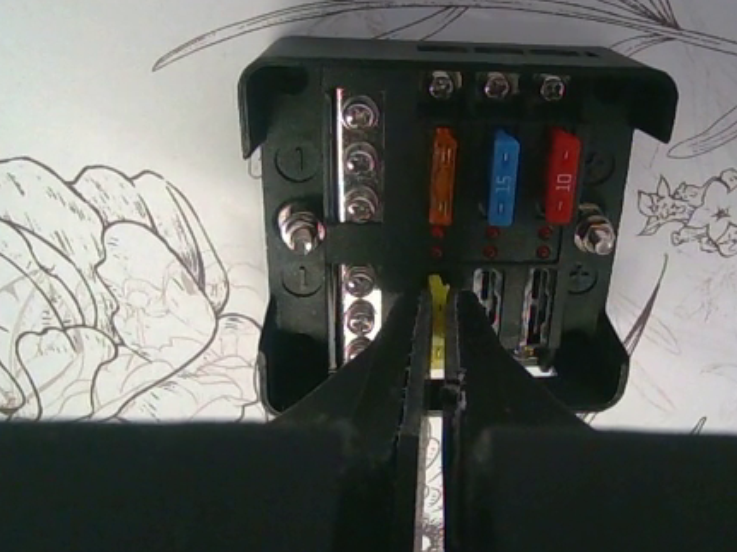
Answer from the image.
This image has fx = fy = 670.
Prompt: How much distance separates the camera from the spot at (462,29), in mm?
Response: Approximately 155mm

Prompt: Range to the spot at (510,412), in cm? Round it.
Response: Approximately 8cm

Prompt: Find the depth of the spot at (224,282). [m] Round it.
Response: Approximately 0.19m

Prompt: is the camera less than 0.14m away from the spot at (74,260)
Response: No

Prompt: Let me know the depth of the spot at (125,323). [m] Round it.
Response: Approximately 0.19m

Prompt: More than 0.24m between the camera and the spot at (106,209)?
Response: No

